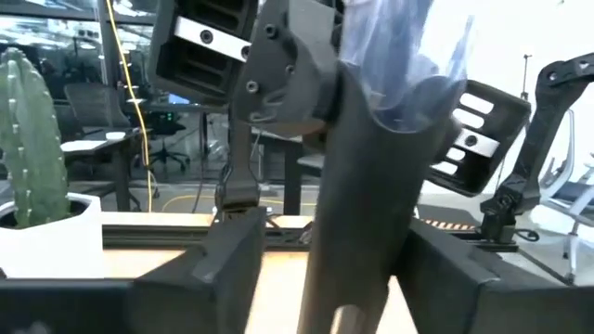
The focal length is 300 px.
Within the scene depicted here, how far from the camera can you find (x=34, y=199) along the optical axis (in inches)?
17.26

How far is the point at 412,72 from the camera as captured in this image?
7.0cm

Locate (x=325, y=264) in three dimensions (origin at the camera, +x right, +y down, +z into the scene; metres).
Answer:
(0.008, 0.028, 0.088)

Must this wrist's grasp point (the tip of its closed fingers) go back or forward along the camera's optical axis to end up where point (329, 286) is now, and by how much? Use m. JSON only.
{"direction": "back", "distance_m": 0.020}

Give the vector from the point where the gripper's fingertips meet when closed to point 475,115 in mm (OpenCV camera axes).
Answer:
(83, -48, 49)

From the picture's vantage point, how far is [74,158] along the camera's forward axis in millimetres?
1915

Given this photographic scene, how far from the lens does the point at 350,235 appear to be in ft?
0.269

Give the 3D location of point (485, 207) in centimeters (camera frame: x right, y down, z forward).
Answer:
(43.6, 8.8, 69.8)

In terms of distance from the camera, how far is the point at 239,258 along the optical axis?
0.253ft

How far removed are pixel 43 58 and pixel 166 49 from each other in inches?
175.18

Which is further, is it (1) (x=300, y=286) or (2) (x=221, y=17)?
(1) (x=300, y=286)

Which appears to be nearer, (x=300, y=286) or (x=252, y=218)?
(x=252, y=218)

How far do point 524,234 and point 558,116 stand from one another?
0.316 meters

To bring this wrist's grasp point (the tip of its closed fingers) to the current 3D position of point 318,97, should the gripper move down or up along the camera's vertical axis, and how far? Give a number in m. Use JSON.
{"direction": "up", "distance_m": 0.037}

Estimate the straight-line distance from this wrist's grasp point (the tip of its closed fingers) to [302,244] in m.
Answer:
0.572

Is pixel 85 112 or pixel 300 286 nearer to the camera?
pixel 300 286

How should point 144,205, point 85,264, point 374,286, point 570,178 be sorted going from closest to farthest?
point 374,286, point 85,264, point 570,178, point 144,205

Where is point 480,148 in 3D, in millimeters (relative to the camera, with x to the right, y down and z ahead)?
(95, -11, 157)

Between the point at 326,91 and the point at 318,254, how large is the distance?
4.7 centimetres

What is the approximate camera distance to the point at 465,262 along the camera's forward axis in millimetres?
66

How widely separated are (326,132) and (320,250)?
1.35 inches

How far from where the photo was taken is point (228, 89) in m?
0.157

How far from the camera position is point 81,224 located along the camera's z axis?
466 mm

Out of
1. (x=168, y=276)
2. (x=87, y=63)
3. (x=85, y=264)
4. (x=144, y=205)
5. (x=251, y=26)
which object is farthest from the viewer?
(x=87, y=63)

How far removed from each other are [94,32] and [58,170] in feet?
12.542

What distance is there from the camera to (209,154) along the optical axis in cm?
402.9

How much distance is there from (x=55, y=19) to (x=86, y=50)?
0.416 m
